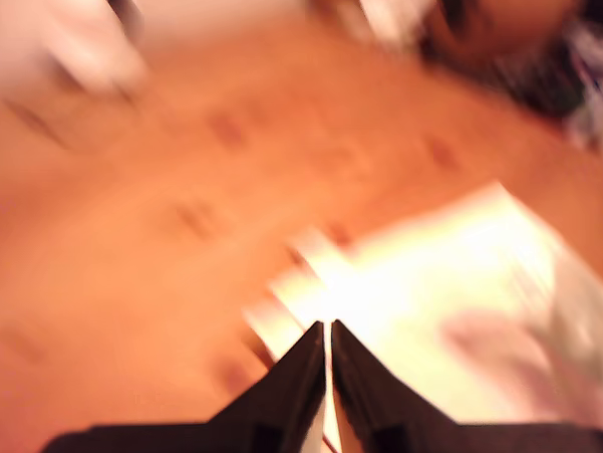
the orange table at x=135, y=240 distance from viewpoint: 13.0 in
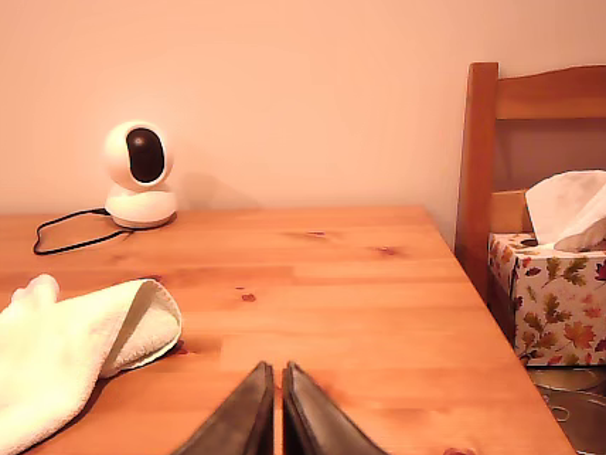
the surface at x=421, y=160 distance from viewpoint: 35.8 in
